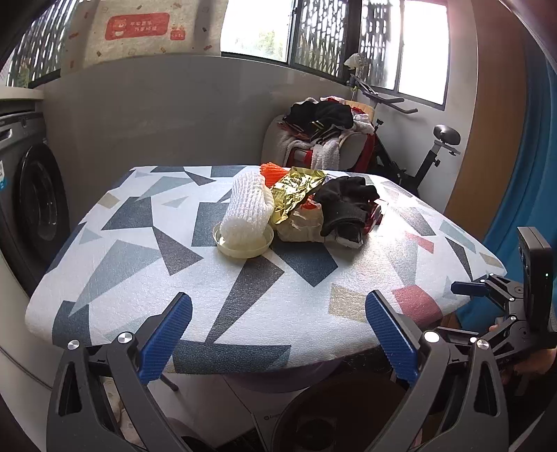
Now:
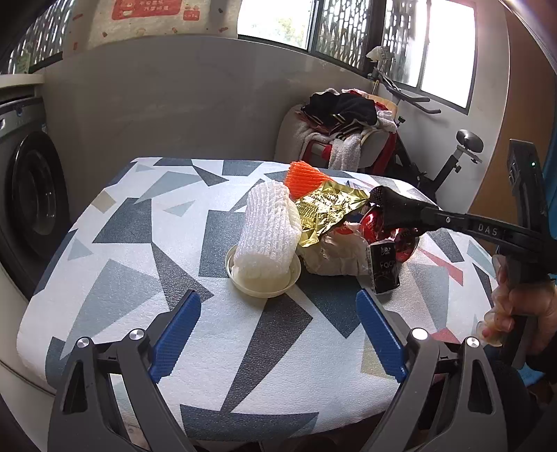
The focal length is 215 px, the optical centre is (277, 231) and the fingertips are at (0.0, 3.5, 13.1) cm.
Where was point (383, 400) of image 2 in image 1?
[353, 339]
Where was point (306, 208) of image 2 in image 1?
[277, 192]
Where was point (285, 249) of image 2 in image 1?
[260, 216]
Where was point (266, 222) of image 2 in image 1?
[245, 198]
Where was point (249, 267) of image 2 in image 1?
[230, 232]
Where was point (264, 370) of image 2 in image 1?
[243, 309]
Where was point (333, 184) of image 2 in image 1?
[298, 169]
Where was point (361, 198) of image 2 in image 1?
[319, 177]
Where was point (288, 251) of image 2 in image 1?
[261, 218]
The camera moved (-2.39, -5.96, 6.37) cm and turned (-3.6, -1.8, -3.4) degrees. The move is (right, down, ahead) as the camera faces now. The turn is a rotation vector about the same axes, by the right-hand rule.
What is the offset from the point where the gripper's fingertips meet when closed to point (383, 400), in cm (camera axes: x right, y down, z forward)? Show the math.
Same point in image 1: (353, 339)
Lens distortion: too large to triangulate
Depth by eye ≈ 14.8 cm
Right of the camera ≈ 11.0 cm
Down from the camera ≈ 17.4 cm
Offset = (right, down, depth) - fingertips = (11.0, 17.4, 14.8) - (0.0, 3.5, 13.1) = (11.0, 13.9, 1.7) cm
Between the fingers? no
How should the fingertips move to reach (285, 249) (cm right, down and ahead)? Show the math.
Same point in image 1: (260, 216)
Lens distortion: small
Corrected for the turn = (260, 216) rotated by (3.6, 1.8, 3.4) degrees = (268, 202)
Disparity in y = 202 - 249 = -47 px
Pixels from centre = 202 - 231 = -29 px
Depth = (focal length · move down - pixels from centre · move ahead) / disparity = (215 · (-5.96) - (-29) · 6.37) / (-47) = (-1281.4 - (-184.73)) / (-47) = -1096.67 / (-47) = 23.3 cm
Right of the camera = (x - centre x) · depth / focal length = (285 - 277) · 23.3 / 215 = 0.9 cm
Down from the camera = (y - centre y) · depth / focal length = (249 - 231) · 23.3 / 215 = 2.0 cm
Offset = (right, down, depth) - fingertips = (0.9, 2.0, 23.3) - (0.0, 3.5, 13.1) = (0.9, -1.5, 10.2) cm
Between the fingers? no
